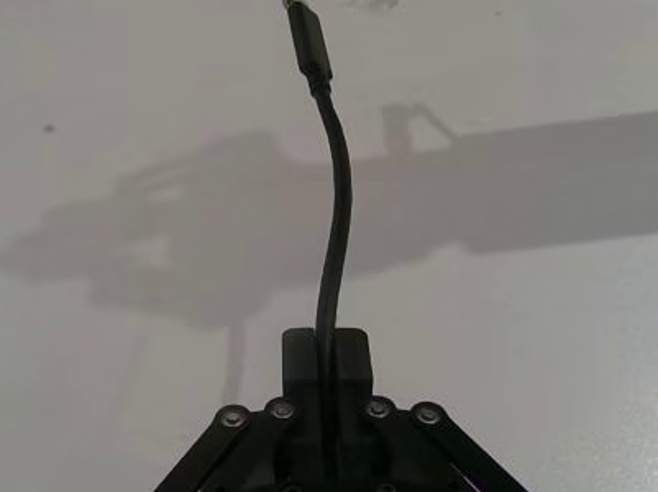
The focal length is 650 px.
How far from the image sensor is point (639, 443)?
0.218 m

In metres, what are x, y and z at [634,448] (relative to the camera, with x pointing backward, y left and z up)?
(-0.217, -0.104, -0.069)

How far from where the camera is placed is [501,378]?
0.237 m

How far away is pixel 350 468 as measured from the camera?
140 millimetres

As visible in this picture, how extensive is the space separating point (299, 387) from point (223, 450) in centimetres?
2.5

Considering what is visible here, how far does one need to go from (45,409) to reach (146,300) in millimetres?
65

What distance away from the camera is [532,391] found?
0.762ft

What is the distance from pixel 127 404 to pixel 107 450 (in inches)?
0.80

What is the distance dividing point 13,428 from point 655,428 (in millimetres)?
247

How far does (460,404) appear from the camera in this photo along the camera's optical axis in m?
0.237

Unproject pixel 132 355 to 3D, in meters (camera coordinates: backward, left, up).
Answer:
(-0.278, 0.087, -0.048)

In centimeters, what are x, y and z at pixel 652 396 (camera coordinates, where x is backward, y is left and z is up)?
(-22.7, -11.4, -5.3)

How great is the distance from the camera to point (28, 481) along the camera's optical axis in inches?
9.63

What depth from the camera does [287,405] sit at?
0.146m

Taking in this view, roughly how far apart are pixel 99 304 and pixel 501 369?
181 mm

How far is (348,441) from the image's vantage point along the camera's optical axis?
14.2cm

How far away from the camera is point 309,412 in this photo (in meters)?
0.147
